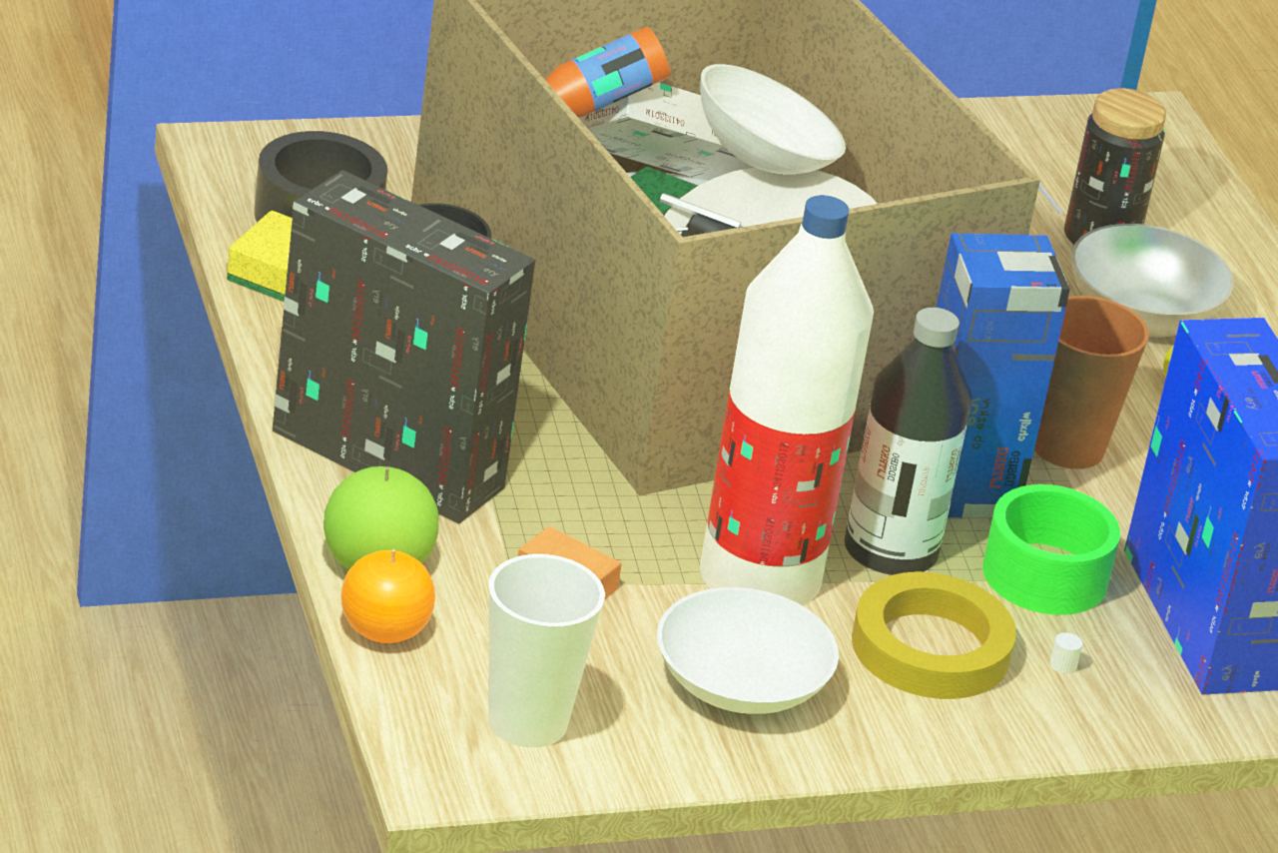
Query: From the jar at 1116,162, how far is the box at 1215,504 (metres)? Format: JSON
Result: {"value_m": 0.51}
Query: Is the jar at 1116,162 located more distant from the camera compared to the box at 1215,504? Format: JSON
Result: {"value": true}
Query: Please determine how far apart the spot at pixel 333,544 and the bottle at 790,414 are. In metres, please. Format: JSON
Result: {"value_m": 0.33}
